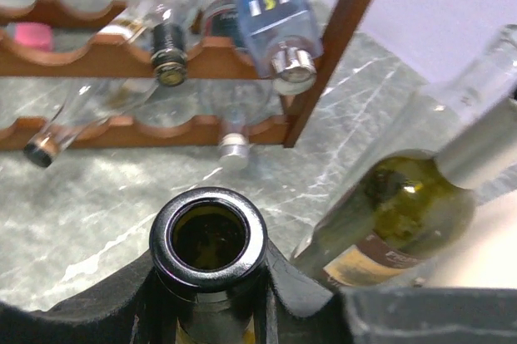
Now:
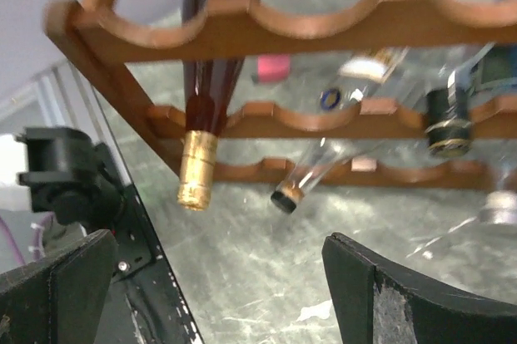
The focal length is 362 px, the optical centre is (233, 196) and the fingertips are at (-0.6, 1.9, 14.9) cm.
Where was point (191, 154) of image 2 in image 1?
out of view
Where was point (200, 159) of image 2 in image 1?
out of view
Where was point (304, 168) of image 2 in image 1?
[59, 122]
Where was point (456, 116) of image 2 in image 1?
[172, 46]
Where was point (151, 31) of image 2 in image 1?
out of view
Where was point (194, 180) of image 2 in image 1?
out of view
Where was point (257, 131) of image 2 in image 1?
out of view
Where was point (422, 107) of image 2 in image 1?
[149, 45]
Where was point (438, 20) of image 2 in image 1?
out of view
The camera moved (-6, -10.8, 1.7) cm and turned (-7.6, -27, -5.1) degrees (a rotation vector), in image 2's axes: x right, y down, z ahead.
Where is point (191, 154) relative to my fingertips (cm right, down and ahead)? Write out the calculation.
Match in image 1: out of view, so can't triangulate
Estimated depth ≈ 30.1 cm
Right of the camera = (x - centre x) · depth / focal length = (191 - 233) · 30.1 / 362 = -3.5 cm
Down from the camera = (y - centre y) · depth / focal length = (154 - 196) · 30.1 / 362 = -3.5 cm
Offset = (right, down, depth) - fingertips = (-3.5, -3.5, 30.1) - (-0.6, 1.9, 14.9) = (-2.9, -5.4, 15.2) cm
Is that point where the fingertips would close? no
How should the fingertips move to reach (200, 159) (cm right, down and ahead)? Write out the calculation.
Match in image 1: out of view, so can't triangulate
Estimated depth ≈ 30.1 cm
Right of the camera = (x - centre x) · depth / focal length = (200 - 233) · 30.1 / 362 = -2.7 cm
Down from the camera = (y - centre y) · depth / focal length = (159 - 196) · 30.1 / 362 = -3.1 cm
Offset = (right, down, depth) - fingertips = (-2.7, -3.1, 30.1) - (-0.6, 1.9, 14.9) = (-2.1, -5.0, 15.2) cm
Is that point where the fingertips would close? no
